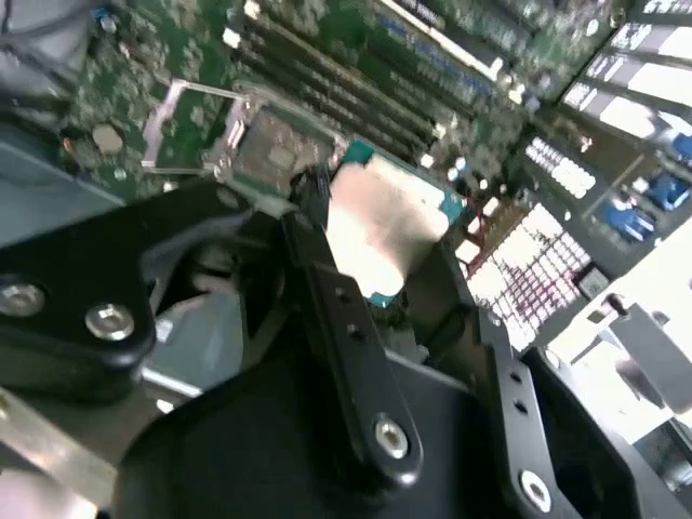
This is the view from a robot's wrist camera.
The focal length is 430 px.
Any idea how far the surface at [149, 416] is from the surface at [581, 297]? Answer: Best guess: 203 mm.
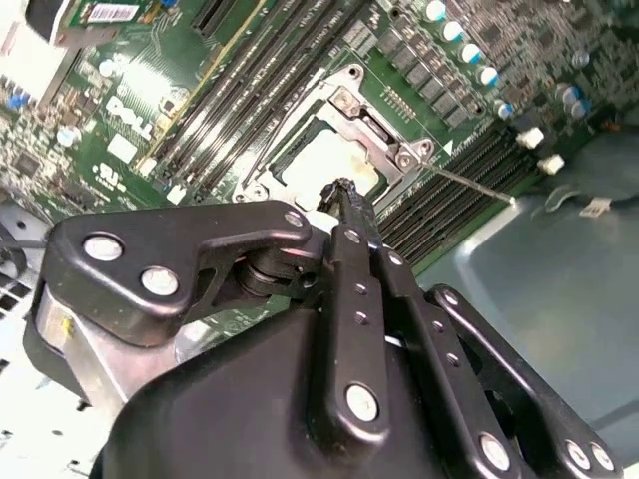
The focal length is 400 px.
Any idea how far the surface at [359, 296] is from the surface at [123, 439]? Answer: Best guess: 55 mm.
